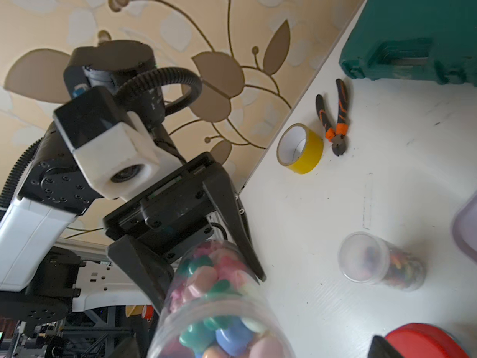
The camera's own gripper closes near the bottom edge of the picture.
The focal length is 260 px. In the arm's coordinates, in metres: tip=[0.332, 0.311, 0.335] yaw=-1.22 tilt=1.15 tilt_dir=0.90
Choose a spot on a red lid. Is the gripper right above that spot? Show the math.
Red lid: at (423, 342)
Going straight down, the gripper lands at: (282, 352)
Gap right in the image ≈ -0.007 m, after correcting for the viewing angle (in raw pixels, the point is right of the landing spot)
Gap up in the image ≈ 0.001 m
Image right, in the arm's axes = (cos(yaw), sin(yaw)) = (cos(-1.22), sin(-1.22)) = (0.344, -0.939)
Image up, in the arm's axes = (-sin(yaw), cos(yaw)) = (0.939, 0.344)
Move = gap right * image right + gap up * image up = -0.007 * (0.344, -0.939) + 0.001 * (0.939, 0.344) = (-0.001, 0.007) m
Goal = tip + move = (0.332, 0.311) + (-0.001, 0.007) = (0.331, 0.318) m
Length of the move = sqrt((-0.001)^2 + 0.007^2) = 0.007 m
Lined up (within 0.02 m)? 0.007 < 0.02, so yes
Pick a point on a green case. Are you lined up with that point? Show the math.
Green case: at (441, 32)
Going straight down, the gripper lands at: (282, 352)
Gap right in the image ≈ 0.080 m
Gap up in the image ≈ 0.350 m
Image right, in the arm's axes = (cos(yaw), sin(yaw)) = (cos(-1.22), sin(-1.22)) = (0.344, -0.939)
Image up, in the arm's axes = (-sin(yaw), cos(yaw)) = (0.939, 0.344)
Move = gap right * image right + gap up * image up = 0.080 * (0.344, -0.939) + 0.350 * (0.939, 0.344) = (0.356, 0.045) m
Goal = tip + move = (0.332, 0.311) + (0.356, 0.045) = (0.688, 0.356) m
Length of the move = sqrt(0.356^2 + 0.045^2) = 0.359 m
Lined up (within 0.02 m)? 0.359 >= 0.02, so no
